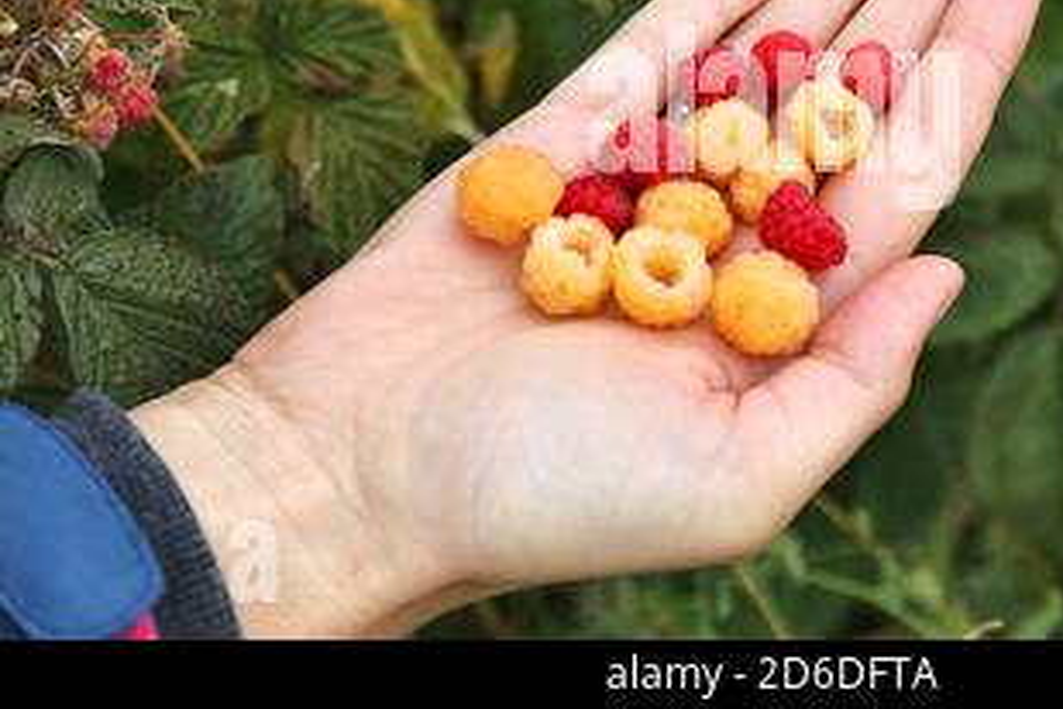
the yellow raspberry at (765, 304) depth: 54.6 cm
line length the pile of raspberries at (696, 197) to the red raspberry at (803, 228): 2.7 cm
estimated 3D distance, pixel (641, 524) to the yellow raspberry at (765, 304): 5.1 cm
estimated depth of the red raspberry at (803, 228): 56.6 cm
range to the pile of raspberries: 58.2 cm
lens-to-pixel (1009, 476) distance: 70.8 cm
